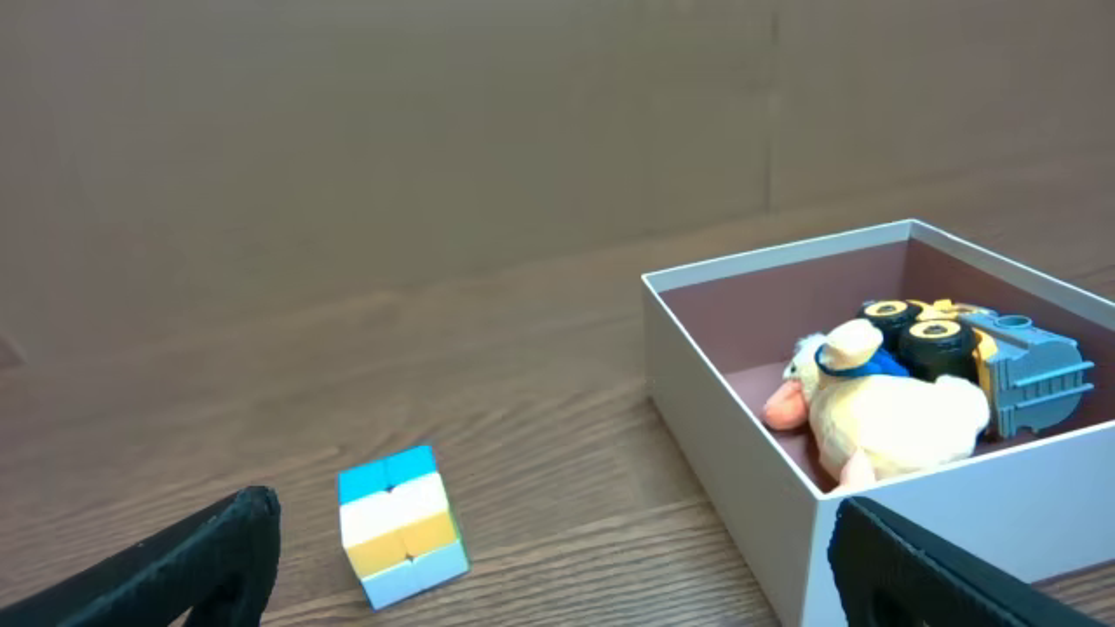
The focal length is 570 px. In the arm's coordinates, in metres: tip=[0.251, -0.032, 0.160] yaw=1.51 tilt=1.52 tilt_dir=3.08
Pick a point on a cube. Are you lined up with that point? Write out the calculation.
Cube: at (401, 537)
Where the gripper would land if lowered straight down: below the image
Offset right in the image ≈ -0.088 m
Offset up in the image ≈ 0.111 m
Image right, in the arm's axes = (cos(yaw), sin(yaw)) = (cos(1.51), sin(1.51)) = (0.061, 0.998)
Image up, in the arm's axes = (-sin(yaw), cos(yaw)) = (-0.998, 0.061)
Move = offset right · image right + offset up · image up = -0.088 · (0.061, 0.998) + 0.111 · (-0.998, 0.061) = (-0.116, -0.081) m
New position = tip + move = (0.251, -0.032) + (-0.116, -0.081) = (0.135, -0.113) m
Distance to move = √((-0.116)² + (-0.081)²) = 0.141 m
Lined up (within 0.02 m)? 0.141 ≥ 0.02, so no
